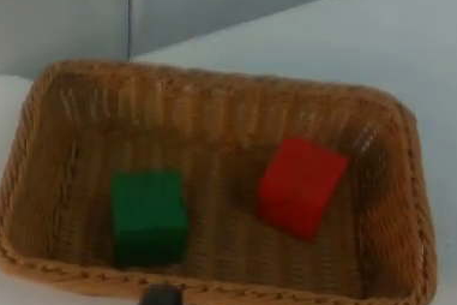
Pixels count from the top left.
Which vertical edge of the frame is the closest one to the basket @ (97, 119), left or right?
left

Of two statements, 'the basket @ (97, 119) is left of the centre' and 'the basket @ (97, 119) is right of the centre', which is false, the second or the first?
the second

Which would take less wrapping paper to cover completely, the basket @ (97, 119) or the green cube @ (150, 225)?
the green cube

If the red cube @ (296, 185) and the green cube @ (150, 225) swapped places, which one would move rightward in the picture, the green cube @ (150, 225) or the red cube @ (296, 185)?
the green cube

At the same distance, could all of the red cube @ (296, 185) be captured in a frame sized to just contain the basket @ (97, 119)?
yes

